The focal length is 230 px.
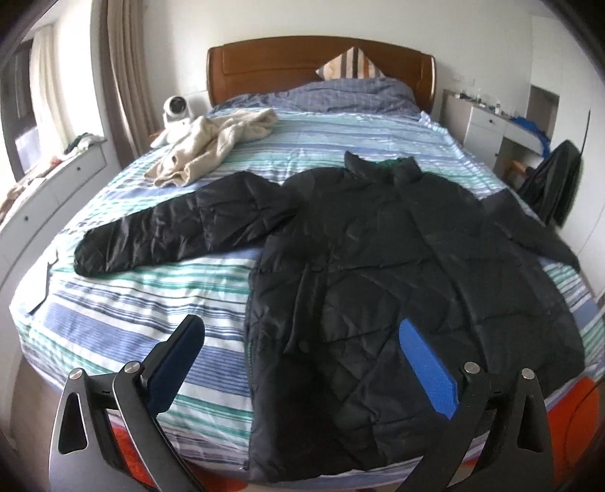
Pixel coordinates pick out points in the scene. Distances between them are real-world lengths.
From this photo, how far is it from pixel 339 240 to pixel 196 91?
2155 millimetres

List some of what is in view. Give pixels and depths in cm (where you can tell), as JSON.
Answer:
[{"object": "beige garment", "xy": [212, 151], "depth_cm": 61.9}, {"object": "white dresser", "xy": [57, 178]}, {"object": "small white fan", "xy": [174, 110], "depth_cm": 155.2}, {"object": "black quilted jacket", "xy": [397, 265], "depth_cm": 29.2}]

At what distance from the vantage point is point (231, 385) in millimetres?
201

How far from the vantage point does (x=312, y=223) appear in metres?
0.387

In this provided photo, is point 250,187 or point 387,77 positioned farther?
point 387,77

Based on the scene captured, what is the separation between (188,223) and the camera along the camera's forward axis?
15.12 inches

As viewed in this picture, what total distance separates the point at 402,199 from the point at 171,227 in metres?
0.466

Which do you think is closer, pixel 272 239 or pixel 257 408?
pixel 257 408

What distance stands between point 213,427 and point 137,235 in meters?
0.355

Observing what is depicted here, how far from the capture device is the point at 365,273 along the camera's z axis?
285 mm

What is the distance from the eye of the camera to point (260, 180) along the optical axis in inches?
17.62

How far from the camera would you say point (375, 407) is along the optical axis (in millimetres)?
160

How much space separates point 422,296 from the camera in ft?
0.801

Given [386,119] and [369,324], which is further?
[386,119]

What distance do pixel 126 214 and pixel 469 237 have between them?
729 millimetres

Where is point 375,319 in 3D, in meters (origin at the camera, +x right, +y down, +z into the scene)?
(0.078, 0.070, 0.229)

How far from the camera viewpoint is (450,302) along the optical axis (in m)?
0.233

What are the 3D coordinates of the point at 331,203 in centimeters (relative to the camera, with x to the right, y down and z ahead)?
(5.6, -9.1, 43.0)
